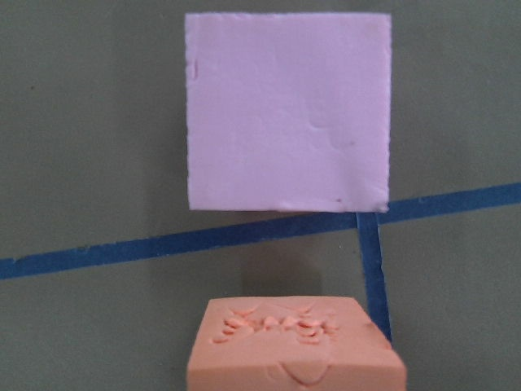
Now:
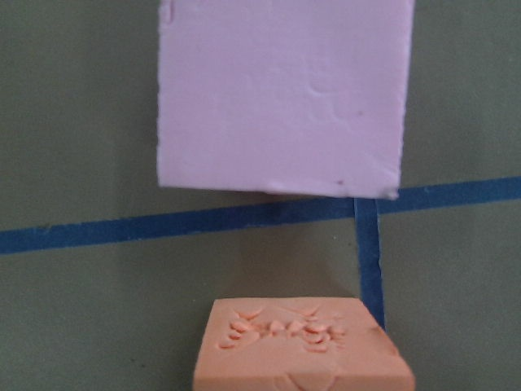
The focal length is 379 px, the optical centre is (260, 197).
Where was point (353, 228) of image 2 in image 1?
[356, 237]
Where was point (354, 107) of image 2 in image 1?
[347, 138]
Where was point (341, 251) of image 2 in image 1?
[346, 259]
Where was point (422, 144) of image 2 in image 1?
[414, 160]
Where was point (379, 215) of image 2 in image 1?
[379, 225]
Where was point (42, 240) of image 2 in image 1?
[82, 259]
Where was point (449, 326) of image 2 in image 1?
[449, 323]
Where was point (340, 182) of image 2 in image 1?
[339, 200]
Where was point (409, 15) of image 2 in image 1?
[388, 62]
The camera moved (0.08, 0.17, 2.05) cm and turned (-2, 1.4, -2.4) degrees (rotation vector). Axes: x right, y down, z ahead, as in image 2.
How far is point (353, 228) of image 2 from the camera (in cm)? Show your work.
Same point in image 1: (356, 237)
Lens distortion: small
Without the rotation = (356, 237) rotated by (2, -1.4, 2.4) degrees = (344, 227)
Shift in x = 344 - 353 = -9 px, too small to triangulate
Depth by eye: about 15.9 cm
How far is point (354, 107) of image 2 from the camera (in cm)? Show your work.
Same point in image 1: (347, 138)
Lens distortion: small
Without the rotation = (347, 138) rotated by (2, -1.4, 2.4) degrees = (340, 128)
Shift in y = 128 - 107 = 21 px
Pixels from centre = 128 - 197 = -69 px
Depth = (focal length * move down - pixels from centre * move ahead) / shift = (379 * 0.17 - (-69) * 2.05) / 21 = (64.43 - (-141.45)) / 21 = 205.88 / 21 = 9.8 cm
